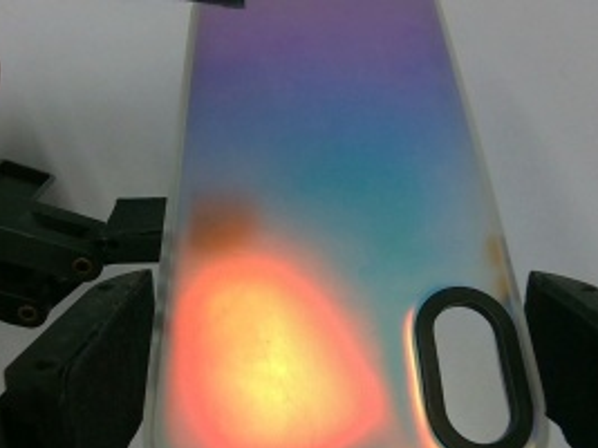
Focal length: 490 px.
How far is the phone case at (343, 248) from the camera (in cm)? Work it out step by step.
Physical size ≈ 6.2 cm
Edge pixels: (164, 248), (502, 248)
Apparent size = 502 − 164 = 338 px
Depth = focal length × physical size ÷ apparent size = 490 × 6.2 ÷ 338 = 9.0 cm
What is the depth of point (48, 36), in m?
0.256
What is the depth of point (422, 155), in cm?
9.7
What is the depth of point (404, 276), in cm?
8.5
